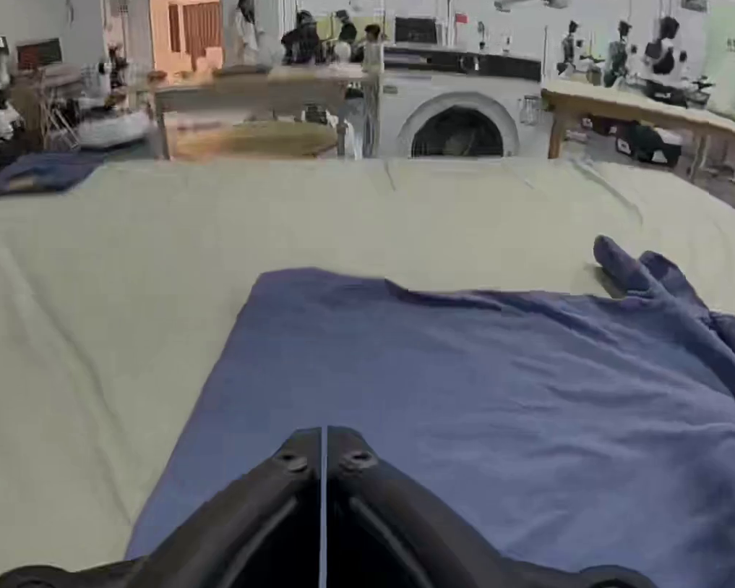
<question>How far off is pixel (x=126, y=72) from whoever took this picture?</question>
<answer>286.2 centimetres</answer>
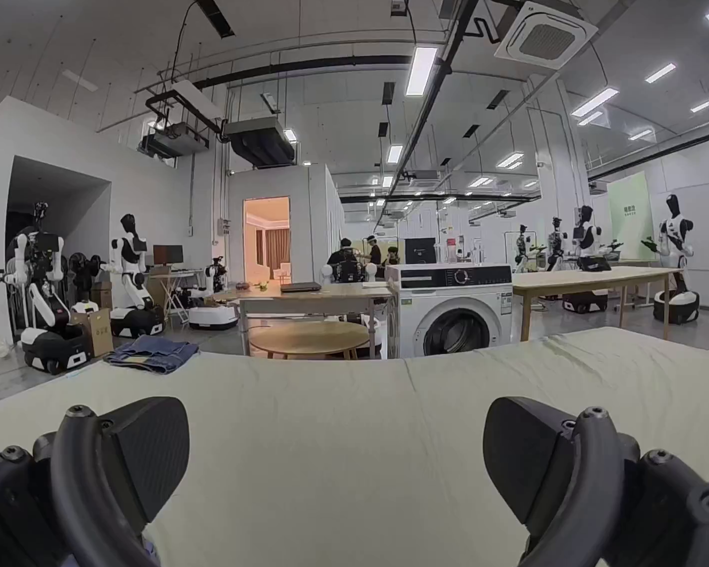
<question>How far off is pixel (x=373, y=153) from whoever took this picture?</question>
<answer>817.6 centimetres</answer>
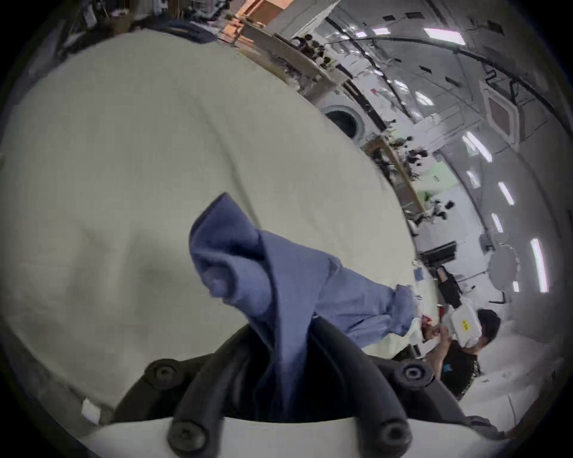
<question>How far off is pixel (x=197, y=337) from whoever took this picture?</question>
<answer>13.6 centimetres</answer>
